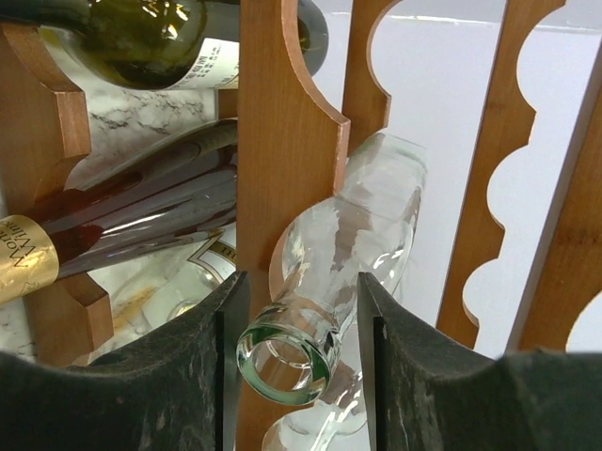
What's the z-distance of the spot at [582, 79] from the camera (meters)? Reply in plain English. Looking through the camera, the spot at [582, 79] is about 0.486 m away.
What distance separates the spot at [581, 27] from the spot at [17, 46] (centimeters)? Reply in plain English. The spot at [581, 27] and the spot at [17, 46] sit about 57.3 cm from each other.
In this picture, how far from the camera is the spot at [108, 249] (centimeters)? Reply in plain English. The estimated depth of the spot at [108, 249] from the camera is 18.8 cm.
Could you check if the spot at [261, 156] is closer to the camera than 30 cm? Yep
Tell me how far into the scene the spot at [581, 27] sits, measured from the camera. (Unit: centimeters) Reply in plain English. The distance between the lens and the spot at [581, 27] is 47.4 cm.
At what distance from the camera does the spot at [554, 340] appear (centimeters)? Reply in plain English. The camera sees the spot at [554, 340] at a depth of 13.8 cm.
